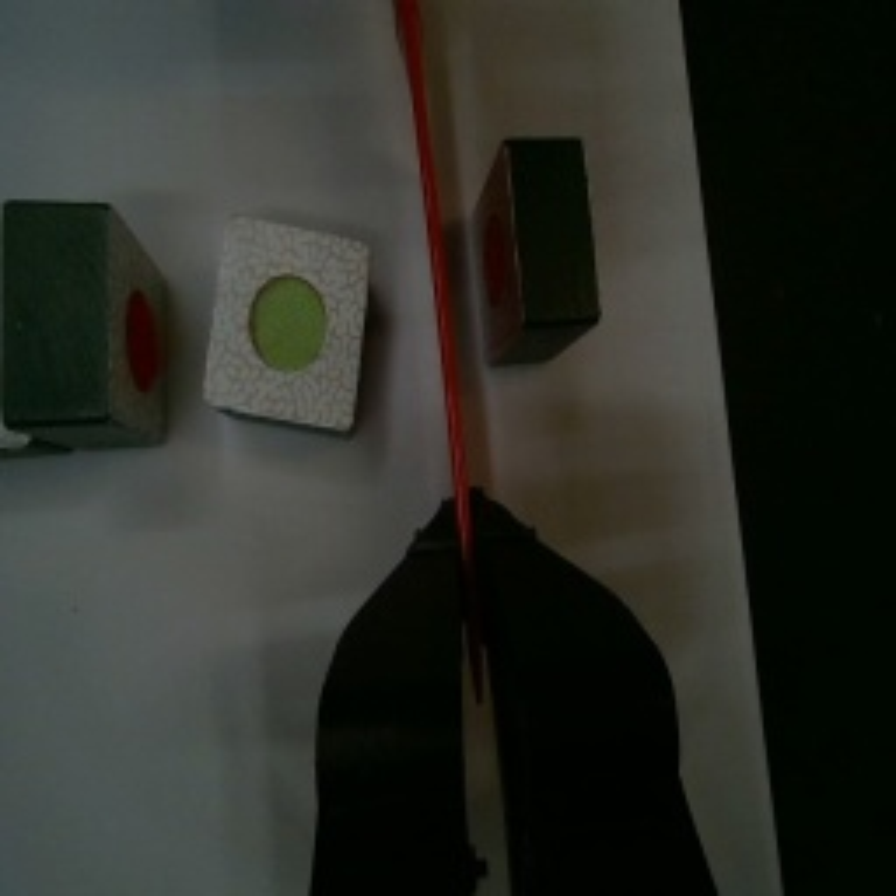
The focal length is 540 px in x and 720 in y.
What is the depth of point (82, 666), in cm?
13.0
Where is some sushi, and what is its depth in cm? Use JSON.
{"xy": [292, 327], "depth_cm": 11.7}
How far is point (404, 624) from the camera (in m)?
0.088
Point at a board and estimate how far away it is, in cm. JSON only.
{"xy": [211, 670], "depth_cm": 13.4}
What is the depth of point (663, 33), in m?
0.156
